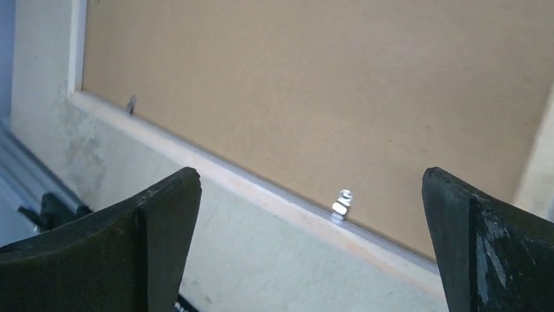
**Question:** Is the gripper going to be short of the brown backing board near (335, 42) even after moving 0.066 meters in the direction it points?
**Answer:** Yes

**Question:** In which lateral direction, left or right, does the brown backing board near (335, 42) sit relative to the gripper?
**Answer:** Right

